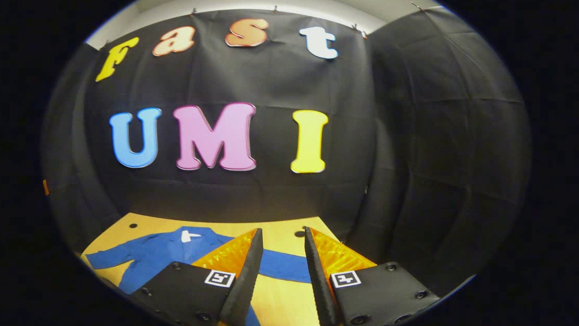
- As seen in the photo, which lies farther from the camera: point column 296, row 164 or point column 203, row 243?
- point column 296, row 164
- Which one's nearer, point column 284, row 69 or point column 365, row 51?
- point column 284, row 69
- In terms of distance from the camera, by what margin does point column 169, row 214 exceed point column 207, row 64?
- 0.102 m
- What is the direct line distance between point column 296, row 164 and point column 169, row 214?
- 0.723 m
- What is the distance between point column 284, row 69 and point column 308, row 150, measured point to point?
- 0.453 m
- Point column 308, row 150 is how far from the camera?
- 0.752 m
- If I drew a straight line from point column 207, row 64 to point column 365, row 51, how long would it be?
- 0.960 m
